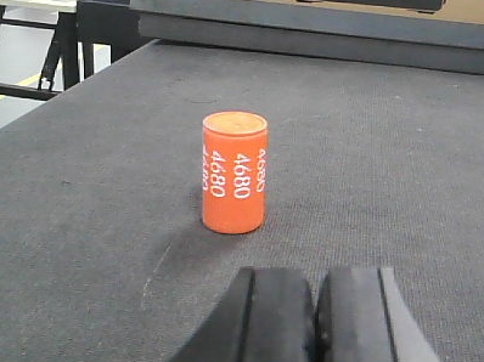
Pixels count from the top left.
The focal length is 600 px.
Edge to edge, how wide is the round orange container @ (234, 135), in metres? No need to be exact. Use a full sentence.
The breadth of the round orange container @ (234, 135) is about 0.04 m.
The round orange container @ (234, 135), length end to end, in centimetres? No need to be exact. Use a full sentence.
Tip to tip, the round orange container @ (234, 135) measures about 9 cm.
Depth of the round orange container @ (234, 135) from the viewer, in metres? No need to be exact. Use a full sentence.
The distance from the camera to the round orange container @ (234, 135) is 0.41 m.
